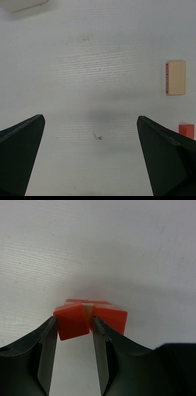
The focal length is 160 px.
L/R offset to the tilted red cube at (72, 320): left 0.2 centimetres
